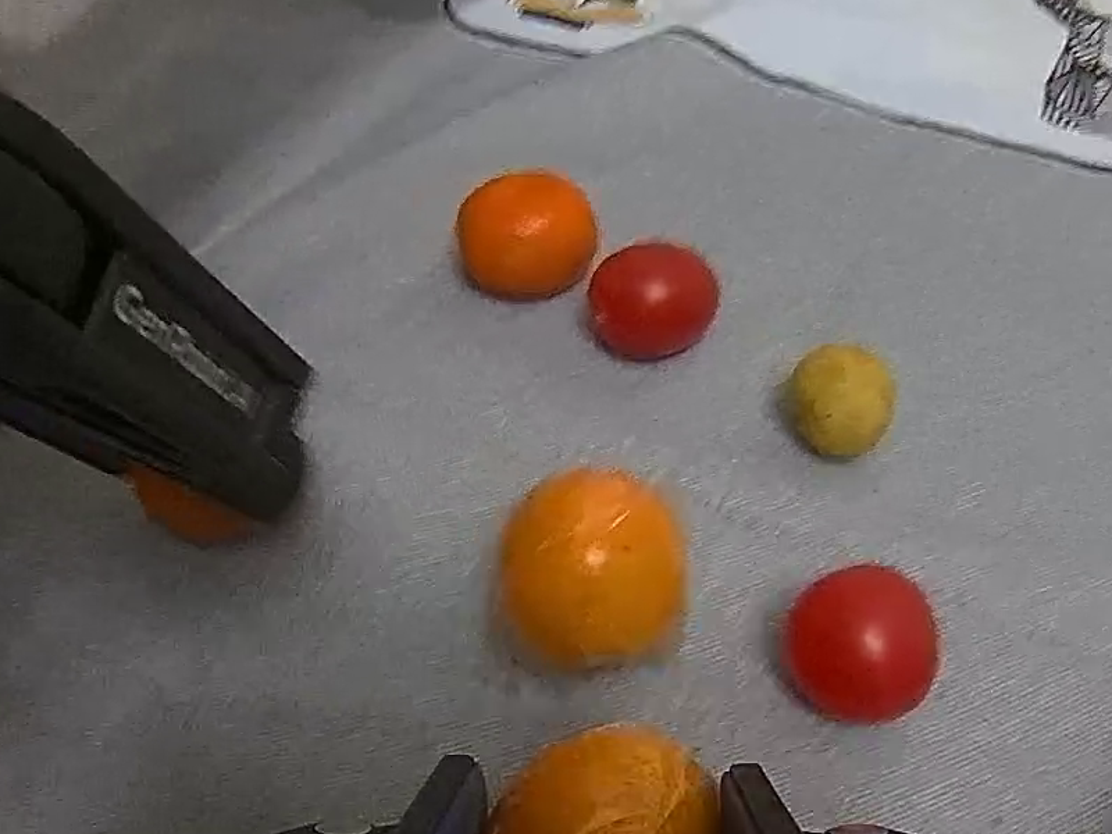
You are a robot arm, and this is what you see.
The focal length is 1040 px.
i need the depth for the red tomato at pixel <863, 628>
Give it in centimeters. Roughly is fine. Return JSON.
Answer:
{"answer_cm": 19}
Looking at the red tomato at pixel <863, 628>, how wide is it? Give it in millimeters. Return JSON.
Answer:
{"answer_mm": 31}
